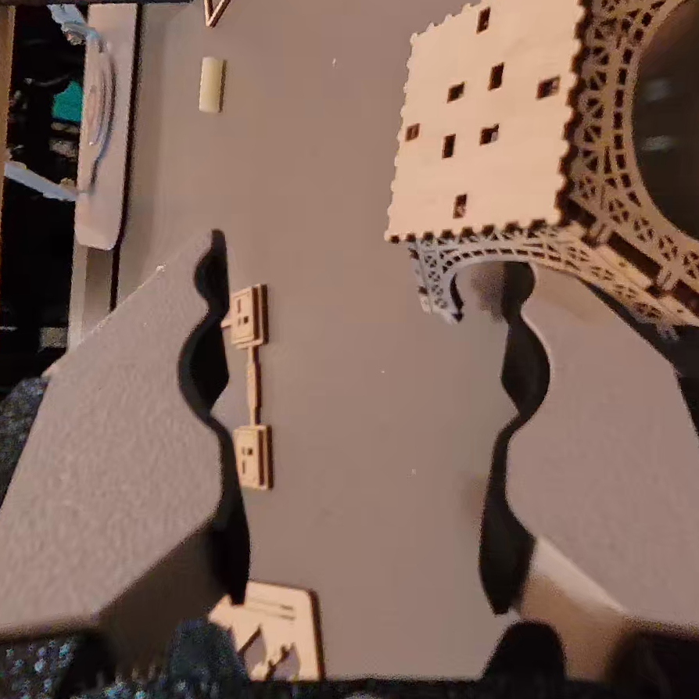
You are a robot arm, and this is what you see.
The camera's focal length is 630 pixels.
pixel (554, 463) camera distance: 79 mm.
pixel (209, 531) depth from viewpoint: 72 mm.
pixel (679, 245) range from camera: 101 mm.
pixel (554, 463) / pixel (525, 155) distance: 52 mm.
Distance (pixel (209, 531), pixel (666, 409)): 62 mm.
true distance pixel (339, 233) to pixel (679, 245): 131 mm.
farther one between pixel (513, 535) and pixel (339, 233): Pixel (339, 233).
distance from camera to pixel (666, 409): 86 mm.
